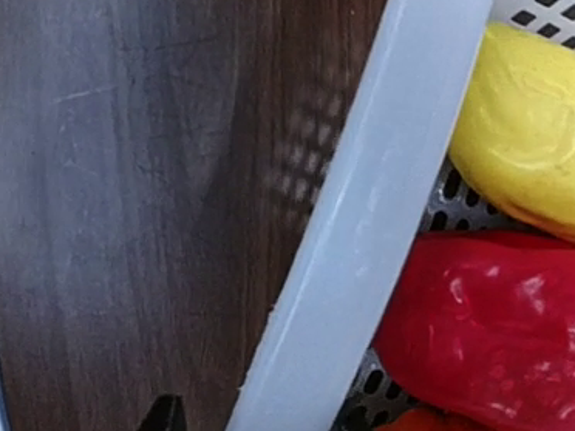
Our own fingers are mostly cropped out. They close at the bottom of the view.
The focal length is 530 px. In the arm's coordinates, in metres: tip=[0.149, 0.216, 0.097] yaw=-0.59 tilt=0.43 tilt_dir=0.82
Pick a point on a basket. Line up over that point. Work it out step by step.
Basket: pixel (371, 212)
Going straight down, the gripper lands at: (263, 427)
Error right in the picture ≈ 0.017 m
Error up in the picture ≈ 0.044 m
Picture right, in the arm's axes = (cos(yaw), sin(yaw)) = (cos(-0.59), sin(-0.59)) = (0.831, -0.556)
Picture up, in the arm's axes = (-sin(yaw), cos(yaw)) = (0.556, 0.831)
Move = error right × picture right + error up × picture up = 0.017 × (0.831, -0.556) + 0.044 × (0.556, 0.831) = (0.039, 0.027) m
Target = tip + move = (0.149, 0.216) + (0.039, 0.027) = (0.188, 0.243) m
Length of the move = √(0.039² + 0.027²) = 0.047 m
Lined up to begin with (within 0.02 m)? 0.047 ≥ 0.02, so no
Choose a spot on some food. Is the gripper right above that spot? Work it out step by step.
Food: pixel (510, 335)
Going straight down, the gripper lands at: (263, 427)
Error right in the picture ≈ 0.069 m
Error up in the picture ≈ 0.003 m
Picture right, in the arm's axes = (cos(yaw), sin(yaw)) = (cos(-0.59), sin(-0.59)) = (0.831, -0.556)
Picture up, in the arm's axes = (-sin(yaw), cos(yaw)) = (0.556, 0.831)
Move = error right × picture right + error up × picture up = 0.069 × (0.831, -0.556) + 0.003 × (0.556, 0.831) = (0.059, -0.036) m
Target = tip + move = (0.149, 0.216) + (0.059, -0.036) = (0.208, 0.180) m
Length of the move = √(0.059² + (-0.036)²) = 0.069 m
Lined up (within 0.02 m)? 0.069 ≥ 0.02, so no
